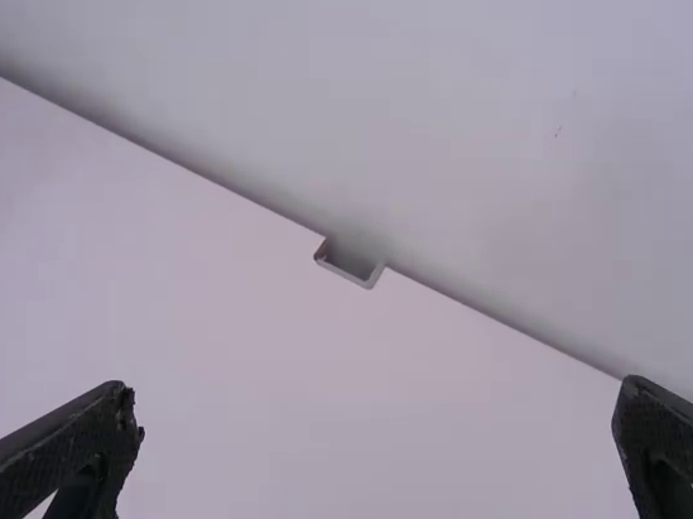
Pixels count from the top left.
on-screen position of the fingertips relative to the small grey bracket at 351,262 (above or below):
below
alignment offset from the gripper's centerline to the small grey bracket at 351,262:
left by 2.3 cm, down by 18.2 cm
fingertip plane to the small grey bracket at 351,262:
37.0 cm
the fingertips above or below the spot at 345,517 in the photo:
above
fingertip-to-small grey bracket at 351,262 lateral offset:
left by 2.3 cm
